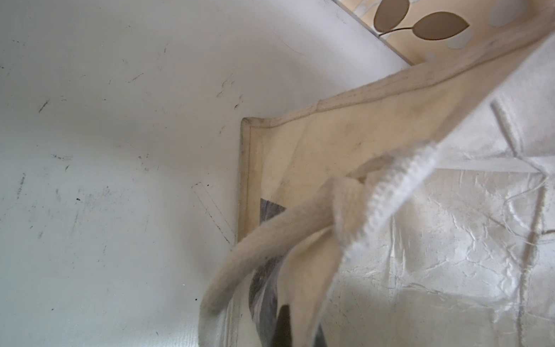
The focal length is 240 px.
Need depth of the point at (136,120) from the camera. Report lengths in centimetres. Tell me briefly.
The range from the camera to the point at (136,120) is 27.2 centimetres.
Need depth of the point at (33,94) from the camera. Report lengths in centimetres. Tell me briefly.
The range from the camera to the point at (33,94) is 23.7 centimetres.
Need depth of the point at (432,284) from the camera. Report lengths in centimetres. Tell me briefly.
The range from the camera to the point at (432,284) is 24.8 centimetres.
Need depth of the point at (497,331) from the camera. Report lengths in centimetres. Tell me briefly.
The range from the camera to the point at (497,331) is 22.0 centimetres.
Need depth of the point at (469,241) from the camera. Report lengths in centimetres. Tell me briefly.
The range from the camera to the point at (469,241) is 22.3 centimetres.
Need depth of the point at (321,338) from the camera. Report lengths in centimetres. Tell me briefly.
The range from the camera to the point at (321,338) is 7.1 centimetres.
